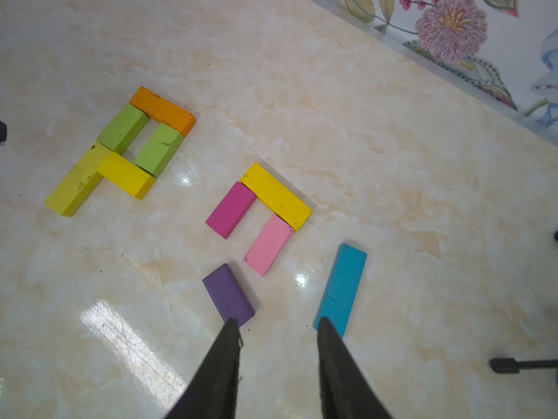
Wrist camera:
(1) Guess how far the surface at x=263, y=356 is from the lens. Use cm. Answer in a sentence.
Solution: The distance between the lens and the surface at x=263, y=356 is 25.3 centimetres.
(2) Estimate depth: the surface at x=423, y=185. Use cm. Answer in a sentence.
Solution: Relative to the camera, the surface at x=423, y=185 sits at a depth of 30.3 centimetres.
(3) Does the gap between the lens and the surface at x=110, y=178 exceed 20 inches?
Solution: Nope
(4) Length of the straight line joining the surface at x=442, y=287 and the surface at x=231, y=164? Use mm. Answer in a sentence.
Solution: The actual distance between the surface at x=442, y=287 and the surface at x=231, y=164 is close to 290 millimetres.
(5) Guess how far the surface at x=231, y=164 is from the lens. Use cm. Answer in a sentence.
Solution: The distance between the lens and the surface at x=231, y=164 is 30.8 centimetres.
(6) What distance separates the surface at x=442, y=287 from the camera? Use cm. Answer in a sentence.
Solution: The surface at x=442, y=287 has a depth from the camera of 27.1 centimetres.
